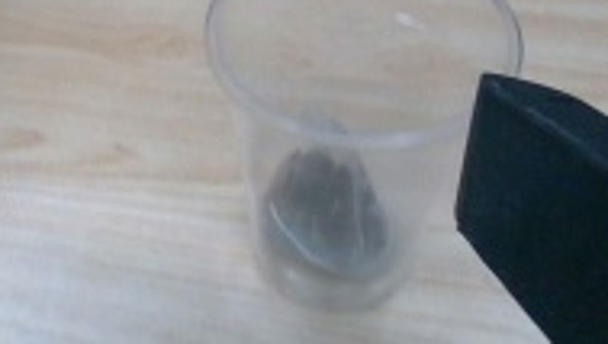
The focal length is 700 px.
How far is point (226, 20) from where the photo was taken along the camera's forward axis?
174 mm

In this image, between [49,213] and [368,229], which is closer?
[368,229]

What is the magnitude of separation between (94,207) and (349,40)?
11.0 cm

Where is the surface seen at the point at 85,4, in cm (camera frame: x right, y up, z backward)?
(-10.1, 7.7, -30.8)

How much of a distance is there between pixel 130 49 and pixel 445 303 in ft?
0.519

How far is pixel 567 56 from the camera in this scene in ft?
0.974

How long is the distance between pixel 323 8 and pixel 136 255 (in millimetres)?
103

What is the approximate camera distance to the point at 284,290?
220mm

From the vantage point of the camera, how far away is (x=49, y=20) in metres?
0.300

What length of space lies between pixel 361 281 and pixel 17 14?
0.664ft

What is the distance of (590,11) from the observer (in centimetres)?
31.3

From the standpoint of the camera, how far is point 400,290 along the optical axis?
230 millimetres

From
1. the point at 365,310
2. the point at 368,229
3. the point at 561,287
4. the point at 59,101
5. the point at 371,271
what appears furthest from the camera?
the point at 59,101

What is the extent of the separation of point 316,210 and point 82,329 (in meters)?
0.091

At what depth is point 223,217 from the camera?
0.242 meters

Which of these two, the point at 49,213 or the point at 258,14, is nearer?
the point at 258,14

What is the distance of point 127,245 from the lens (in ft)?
0.763

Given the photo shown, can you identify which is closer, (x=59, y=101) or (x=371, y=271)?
(x=371, y=271)

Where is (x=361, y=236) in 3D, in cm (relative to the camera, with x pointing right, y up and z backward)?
(1.3, -1.5, -18.4)

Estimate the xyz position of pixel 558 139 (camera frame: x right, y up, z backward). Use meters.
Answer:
(0.029, 0.004, -0.089)

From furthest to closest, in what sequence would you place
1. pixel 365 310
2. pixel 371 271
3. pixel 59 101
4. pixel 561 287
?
pixel 59 101 > pixel 365 310 > pixel 371 271 > pixel 561 287

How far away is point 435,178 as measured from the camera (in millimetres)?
169

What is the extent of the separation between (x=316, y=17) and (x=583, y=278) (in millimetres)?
117
